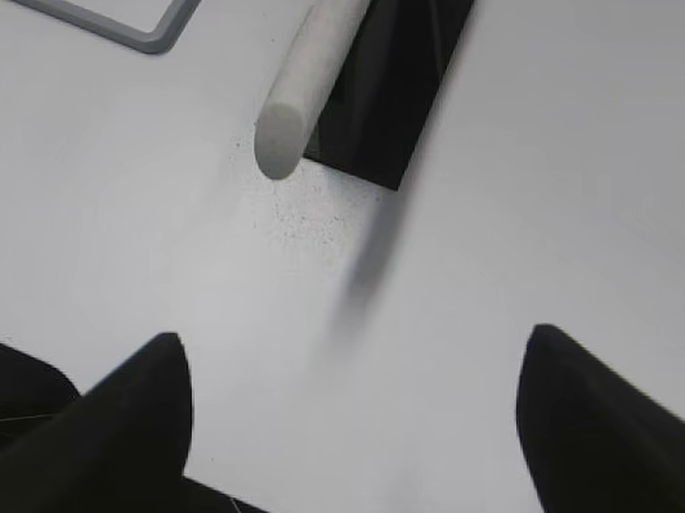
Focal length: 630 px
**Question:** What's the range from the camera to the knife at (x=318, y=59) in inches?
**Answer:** 8.8 inches

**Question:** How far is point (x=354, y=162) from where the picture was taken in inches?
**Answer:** 14.3 inches

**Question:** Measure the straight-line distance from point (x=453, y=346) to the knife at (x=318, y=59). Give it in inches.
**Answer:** 7.0 inches

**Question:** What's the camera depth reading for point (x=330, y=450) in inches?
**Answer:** 12.7 inches

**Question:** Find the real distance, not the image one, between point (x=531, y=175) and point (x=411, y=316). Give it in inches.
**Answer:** 4.4 inches

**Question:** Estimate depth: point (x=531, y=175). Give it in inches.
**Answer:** 14.4 inches

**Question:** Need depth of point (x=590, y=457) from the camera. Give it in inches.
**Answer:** 3.6 inches

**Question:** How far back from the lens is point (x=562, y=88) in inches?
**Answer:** 15.0 inches

